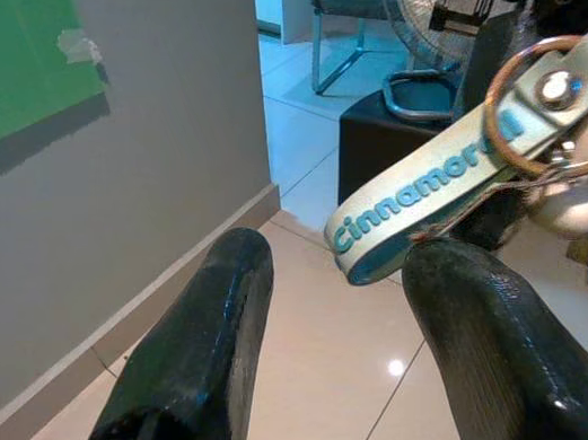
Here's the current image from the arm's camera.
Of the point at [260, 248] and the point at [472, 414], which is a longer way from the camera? point at [260, 248]
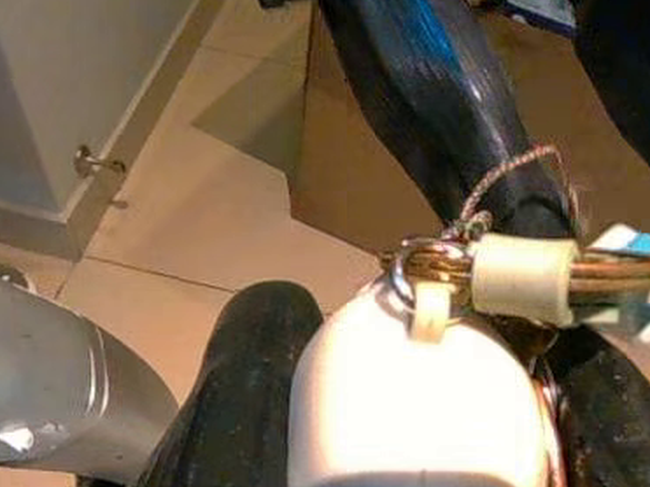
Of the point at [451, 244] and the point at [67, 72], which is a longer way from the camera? point at [67, 72]
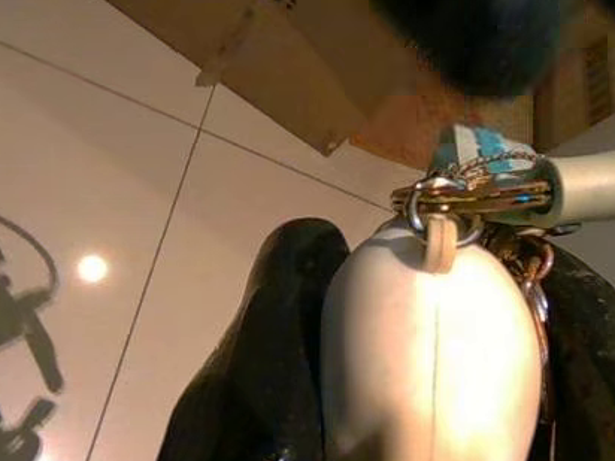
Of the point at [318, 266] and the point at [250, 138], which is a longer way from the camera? point at [250, 138]
